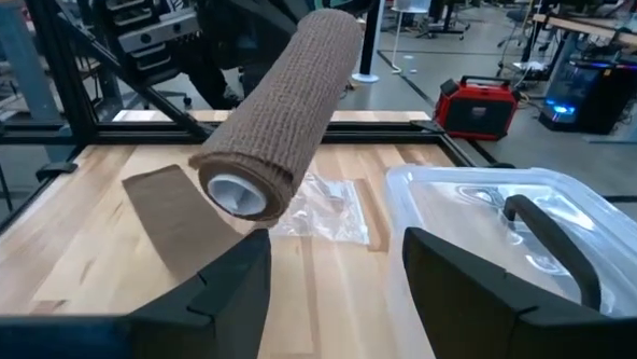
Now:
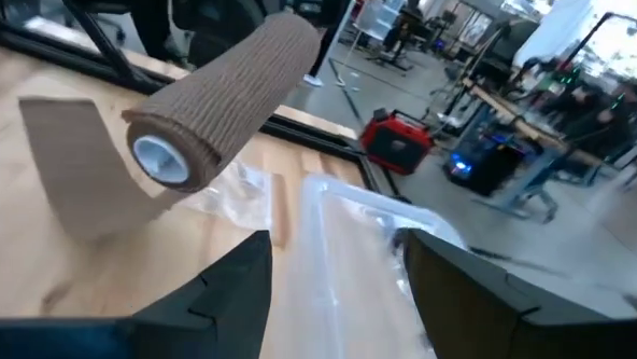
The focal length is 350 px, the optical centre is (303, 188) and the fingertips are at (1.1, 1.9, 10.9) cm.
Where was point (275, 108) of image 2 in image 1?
[334, 110]
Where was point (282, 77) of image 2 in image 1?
[330, 73]
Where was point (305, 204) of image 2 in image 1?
[394, 200]
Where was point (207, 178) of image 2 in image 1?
[285, 199]
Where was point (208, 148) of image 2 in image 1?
[276, 168]
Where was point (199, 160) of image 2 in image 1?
[271, 182]
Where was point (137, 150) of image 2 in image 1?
[212, 192]
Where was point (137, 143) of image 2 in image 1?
[210, 186]
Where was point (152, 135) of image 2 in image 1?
[221, 173]
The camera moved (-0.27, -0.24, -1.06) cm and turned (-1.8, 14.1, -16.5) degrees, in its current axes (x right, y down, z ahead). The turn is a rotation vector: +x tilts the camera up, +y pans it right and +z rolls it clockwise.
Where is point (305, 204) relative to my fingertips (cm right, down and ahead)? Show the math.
In image 1: (394, 200)
Lens distortion: small
Without the rotation = (394, 200) rotated by (1.8, -14.1, 16.5) degrees = (302, 201)
Parallax in x = 302 - 305 = -3 px, too small to triangulate
Depth ~ 32.6 cm
Right of the camera = (x - centre x) * depth / focal length = (305 - 303) * 32.6 / 350 = 0.2 cm
Down from the camera = (y - centre y) * depth / focal length = (204 - 188) * 32.6 / 350 = 1.5 cm
Offset = (right, down, depth) - fingertips = (0.2, 1.5, 32.6) - (1.1, 1.9, 10.9) = (-0.9, -0.4, 21.7) cm
Between the fingers? no
